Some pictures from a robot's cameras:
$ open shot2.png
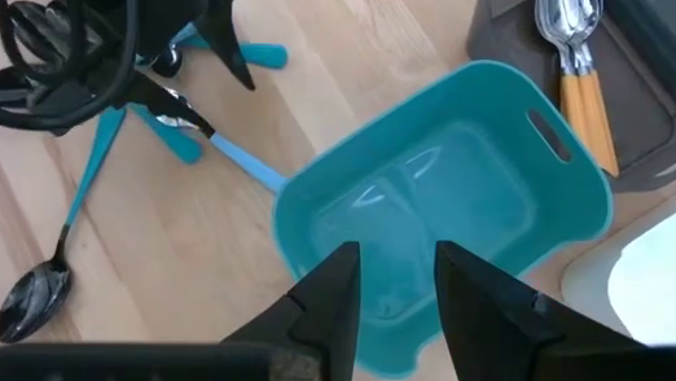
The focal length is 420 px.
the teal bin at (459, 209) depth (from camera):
34.4 cm
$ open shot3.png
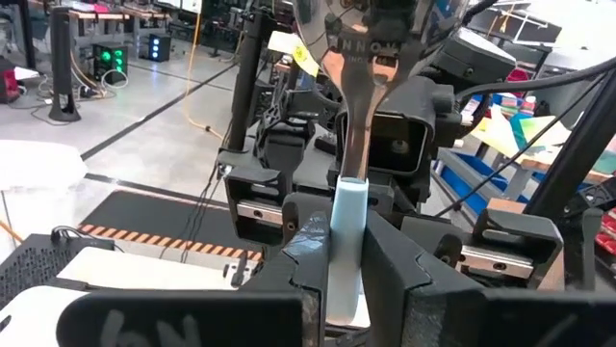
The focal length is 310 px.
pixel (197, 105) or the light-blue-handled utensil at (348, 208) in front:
the light-blue-handled utensil at (348, 208)
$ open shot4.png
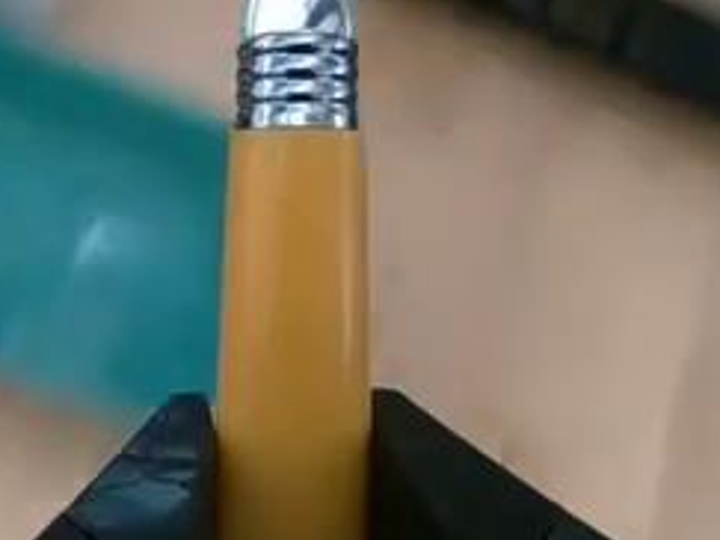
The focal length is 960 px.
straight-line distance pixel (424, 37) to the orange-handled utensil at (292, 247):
44.8 cm
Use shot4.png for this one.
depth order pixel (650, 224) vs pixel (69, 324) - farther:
pixel (650, 224)
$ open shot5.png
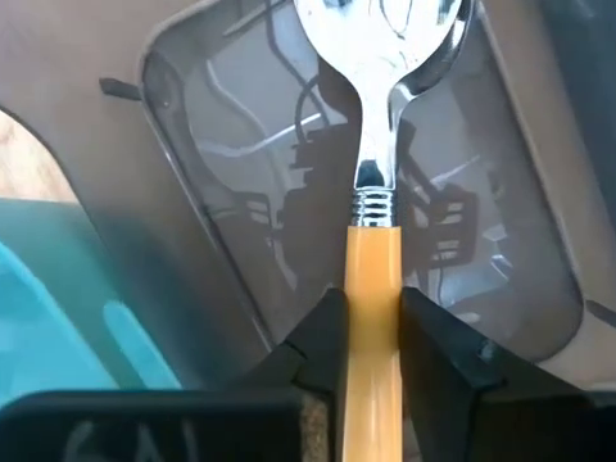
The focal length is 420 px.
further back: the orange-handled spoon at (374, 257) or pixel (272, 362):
the orange-handled spoon at (374, 257)
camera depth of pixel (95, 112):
15.9 cm
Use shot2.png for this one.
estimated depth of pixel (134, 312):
34.1 cm
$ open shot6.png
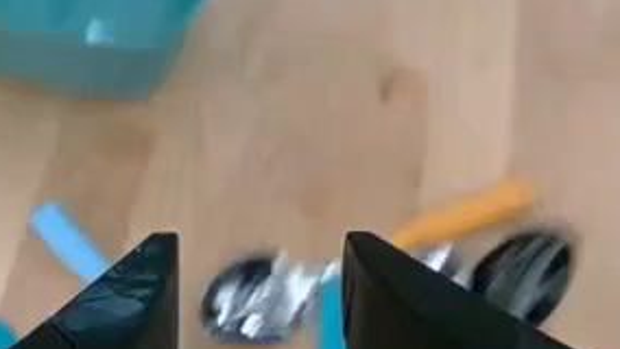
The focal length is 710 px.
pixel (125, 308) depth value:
7.5 cm
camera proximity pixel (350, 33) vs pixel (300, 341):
pixel (300, 341)
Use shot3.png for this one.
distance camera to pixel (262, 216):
19.7 cm
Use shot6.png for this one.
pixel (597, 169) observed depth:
41.9 cm
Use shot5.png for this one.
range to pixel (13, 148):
16.3 cm
